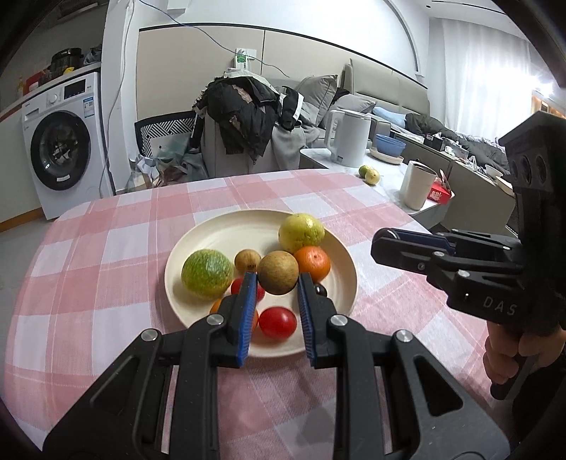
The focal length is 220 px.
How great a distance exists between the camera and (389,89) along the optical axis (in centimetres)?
221.0

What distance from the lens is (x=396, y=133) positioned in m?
1.35

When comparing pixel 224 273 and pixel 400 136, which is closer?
pixel 224 273

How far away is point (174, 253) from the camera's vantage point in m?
0.25

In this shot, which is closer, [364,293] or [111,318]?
[111,318]

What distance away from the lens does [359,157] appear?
96.5 centimetres

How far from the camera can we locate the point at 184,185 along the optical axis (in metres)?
0.47

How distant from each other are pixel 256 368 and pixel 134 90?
202.9cm

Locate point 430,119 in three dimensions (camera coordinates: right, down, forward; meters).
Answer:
(1.642, -1.102, 1.704)

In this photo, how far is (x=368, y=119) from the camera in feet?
2.82

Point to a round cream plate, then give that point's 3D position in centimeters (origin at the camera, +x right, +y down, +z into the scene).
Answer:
(219, 233), at (-8.7, 1.6, 32.0)

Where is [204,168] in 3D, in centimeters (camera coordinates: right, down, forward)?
(-54.1, -40.0, 152.2)

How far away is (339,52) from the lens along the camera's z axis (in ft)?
5.89

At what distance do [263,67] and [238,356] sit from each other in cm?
215.2

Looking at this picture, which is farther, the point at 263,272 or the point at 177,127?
the point at 177,127

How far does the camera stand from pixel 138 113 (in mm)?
1455

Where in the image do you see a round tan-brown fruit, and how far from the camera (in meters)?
[278,272], 0.118 meters

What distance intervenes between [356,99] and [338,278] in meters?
1.87

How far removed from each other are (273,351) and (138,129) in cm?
207.9
